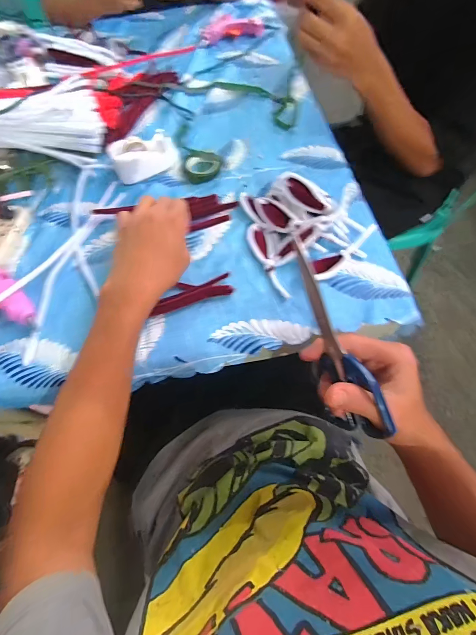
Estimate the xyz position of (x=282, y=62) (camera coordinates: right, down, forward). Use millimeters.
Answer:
(89, -515, 676)

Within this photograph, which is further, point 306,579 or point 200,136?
point 200,136

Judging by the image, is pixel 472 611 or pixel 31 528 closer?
pixel 472 611

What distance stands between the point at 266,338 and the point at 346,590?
23.6 centimetres

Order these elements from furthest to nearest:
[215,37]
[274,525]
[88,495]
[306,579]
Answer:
1. [215,37]
2. [274,525]
3. [88,495]
4. [306,579]

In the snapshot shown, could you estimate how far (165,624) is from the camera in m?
0.294

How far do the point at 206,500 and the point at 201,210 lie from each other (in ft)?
1.306

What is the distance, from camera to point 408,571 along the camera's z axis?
270mm

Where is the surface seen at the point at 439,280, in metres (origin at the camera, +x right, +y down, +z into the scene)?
(0.754, -0.136, 1.250)

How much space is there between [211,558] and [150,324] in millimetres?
266

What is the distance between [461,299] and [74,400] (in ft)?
4.195

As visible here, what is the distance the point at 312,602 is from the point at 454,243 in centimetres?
130.6

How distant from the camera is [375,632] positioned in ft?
0.729

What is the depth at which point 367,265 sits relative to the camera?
0.431m

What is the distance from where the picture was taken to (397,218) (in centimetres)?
84.5

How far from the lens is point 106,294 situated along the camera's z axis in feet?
1.166

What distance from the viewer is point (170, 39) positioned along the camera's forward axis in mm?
735

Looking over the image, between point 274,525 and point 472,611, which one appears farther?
point 274,525

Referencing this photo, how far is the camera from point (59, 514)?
0.300 m

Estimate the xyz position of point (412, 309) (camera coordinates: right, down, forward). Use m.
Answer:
(0.210, -0.009, 0.405)

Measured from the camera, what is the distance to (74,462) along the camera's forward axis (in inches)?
12.40

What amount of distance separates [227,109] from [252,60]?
0.176 metres

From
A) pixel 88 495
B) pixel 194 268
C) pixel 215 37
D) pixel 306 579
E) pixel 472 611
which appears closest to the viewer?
pixel 472 611
